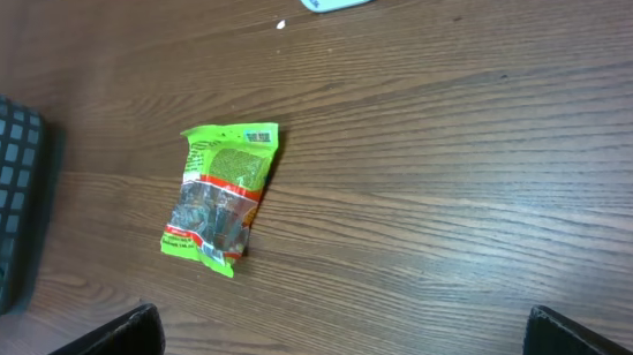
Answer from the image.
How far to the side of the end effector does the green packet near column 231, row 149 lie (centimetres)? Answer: left by 12.9cm
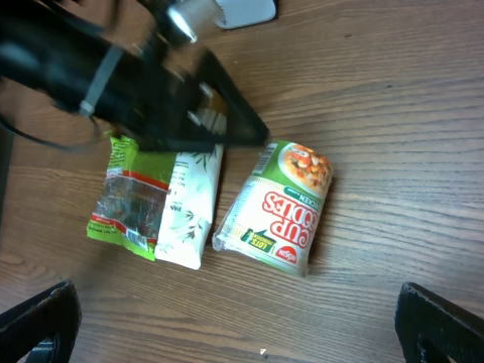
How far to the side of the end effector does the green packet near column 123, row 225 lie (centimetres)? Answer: left by 14.8cm
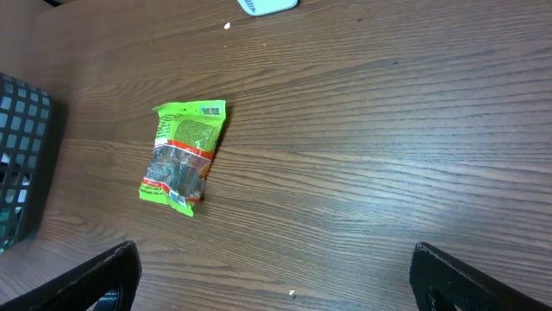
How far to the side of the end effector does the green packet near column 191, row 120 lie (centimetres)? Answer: left by 12.8cm
